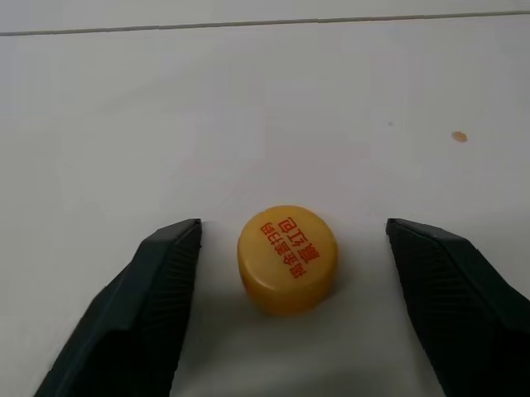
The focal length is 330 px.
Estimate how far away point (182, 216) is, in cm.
10.7
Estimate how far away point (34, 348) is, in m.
0.09
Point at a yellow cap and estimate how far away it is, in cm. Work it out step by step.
Location: (287, 251)
Opposite edges: (287, 206), (287, 315)
Apparent size = 315 - 206 = 109 px
Actual size: about 2.9 cm
Distance = focal length * actual size / apparent size = 330 * 2.9 / 109 = 8.8 cm
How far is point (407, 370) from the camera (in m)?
0.08
